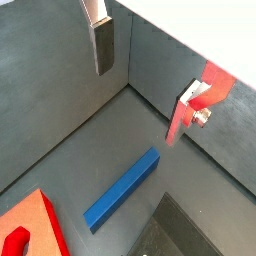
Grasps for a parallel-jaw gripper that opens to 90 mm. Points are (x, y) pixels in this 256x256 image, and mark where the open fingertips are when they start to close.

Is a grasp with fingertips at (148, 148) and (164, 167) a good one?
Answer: No

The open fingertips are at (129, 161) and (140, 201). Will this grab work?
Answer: Yes

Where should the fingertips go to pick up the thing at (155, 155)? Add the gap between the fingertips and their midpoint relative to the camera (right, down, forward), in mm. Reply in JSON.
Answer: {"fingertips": [[117, 178], [132, 202]], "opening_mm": 43, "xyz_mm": [0, 82, 280]}

